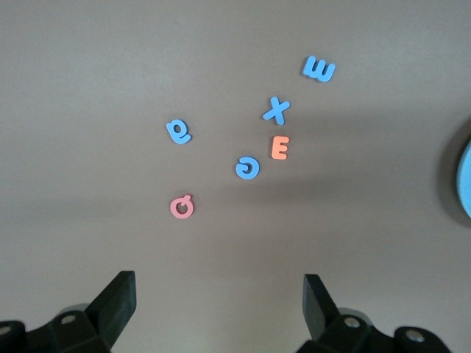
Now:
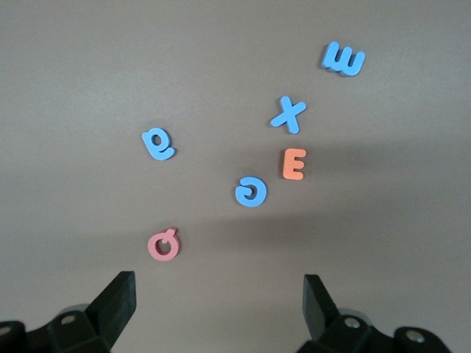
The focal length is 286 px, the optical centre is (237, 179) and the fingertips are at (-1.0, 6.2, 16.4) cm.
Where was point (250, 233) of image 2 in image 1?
[248, 197]
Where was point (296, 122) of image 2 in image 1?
[282, 116]
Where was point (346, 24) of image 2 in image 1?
[322, 42]
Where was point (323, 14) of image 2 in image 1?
[304, 34]
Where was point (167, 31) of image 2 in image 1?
[185, 44]
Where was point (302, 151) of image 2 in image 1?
[286, 138]
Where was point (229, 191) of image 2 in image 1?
[231, 167]
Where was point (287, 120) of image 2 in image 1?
[275, 115]
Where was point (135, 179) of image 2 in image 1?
[160, 157]
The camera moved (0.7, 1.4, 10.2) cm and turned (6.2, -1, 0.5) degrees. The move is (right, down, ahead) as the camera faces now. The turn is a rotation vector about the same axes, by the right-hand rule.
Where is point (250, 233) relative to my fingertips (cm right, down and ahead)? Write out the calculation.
In image 1: (248, 197)
Lens distortion: small
Without the rotation = (248, 197) rotated by (-6.2, 1, -0.5) degrees = (253, 228)
Shift in y = 228 - 233 = -5 px, too small to triangulate
Depth by eye ~ 31.3 cm
Right of the camera = (x - centre x) * depth / focal length = (250 - 237) * 31.3 / 286 = 1.4 cm
Down from the camera = (y - centre y) * depth / focal length = (233 - 179) * 31.3 / 286 = 5.9 cm
From the fingertips = (right, down, depth) - fingertips = (1.4, 5.9, 31.3) - (-1.0, 6.2, 16.4) = (2.4, -0.3, 14.9) cm
Between the fingers? no
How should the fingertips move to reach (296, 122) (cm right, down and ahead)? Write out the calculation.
In image 1: (282, 116)
Lens distortion: small
Without the rotation = (282, 116) rotated by (-6.2, 1, -0.5) degrees = (286, 147)
Shift in y = 147 - 122 = 25 px
Pixels from centre = 147 - 179 = -32 px
Depth = (focal length * move down - pixels from centre * move ahead) / shift = (286 * 1.4 - (-32) * 10.2) / 25 = (400.4 - (-326.4)) / 25 = 726.8 / 25 = 29.1 cm
Right of the camera = (x - centre x) * depth / focal length = (296 - 237) * 29.1 / 286 = 6.0 cm
Down from the camera = (y - centre y) * depth / focal length = (122 - 179) * 29.1 / 286 = -5.8 cm
From the fingertips = (right, down, depth) - fingertips = (6.0, -5.8, 29.1) - (-1.0, 6.2, 16.4) = (7.0, -12.0, 12.7) cm
Between the fingers? no
